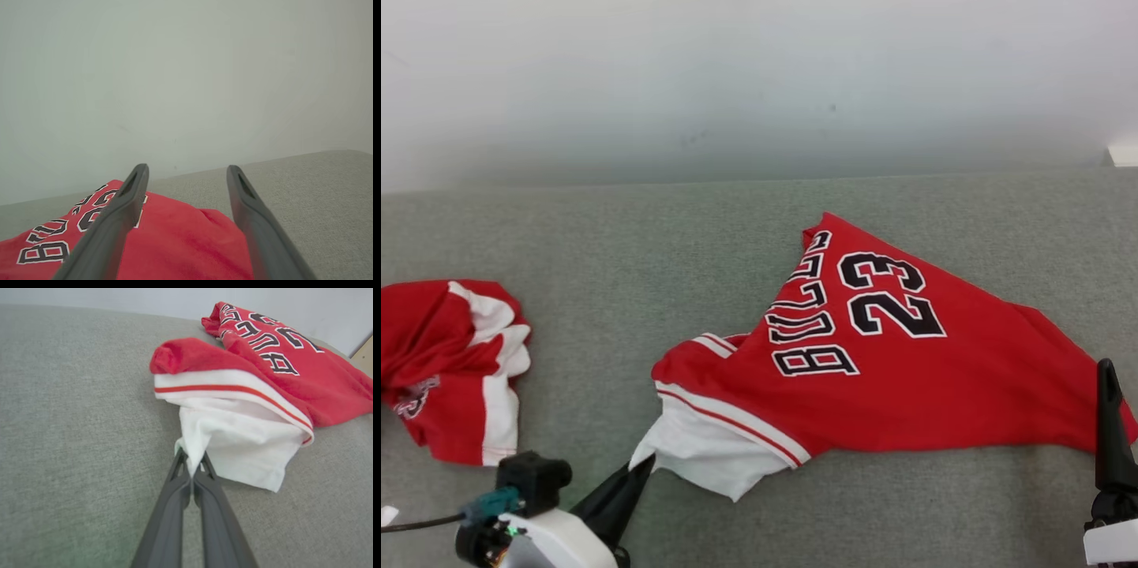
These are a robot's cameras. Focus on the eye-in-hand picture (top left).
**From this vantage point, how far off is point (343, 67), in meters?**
0.485 m

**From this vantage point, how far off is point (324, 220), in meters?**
0.224 m

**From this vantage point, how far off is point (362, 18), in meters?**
0.442 m

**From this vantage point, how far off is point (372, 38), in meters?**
0.459 m

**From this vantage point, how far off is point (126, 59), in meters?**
0.495 m

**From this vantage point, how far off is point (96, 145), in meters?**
0.576 m

